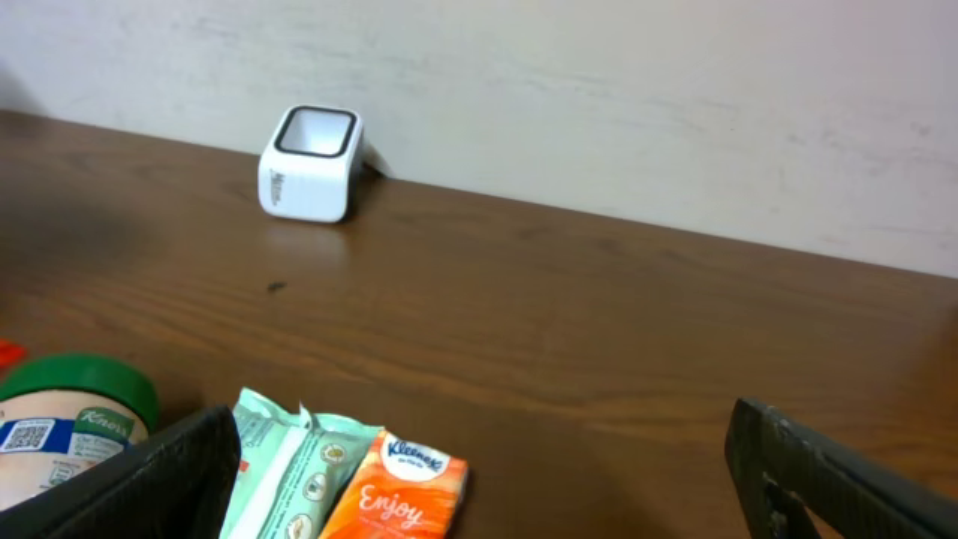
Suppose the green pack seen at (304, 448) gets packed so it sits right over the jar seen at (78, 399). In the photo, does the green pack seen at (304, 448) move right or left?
Left

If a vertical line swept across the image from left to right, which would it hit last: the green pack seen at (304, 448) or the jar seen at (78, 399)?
The green pack

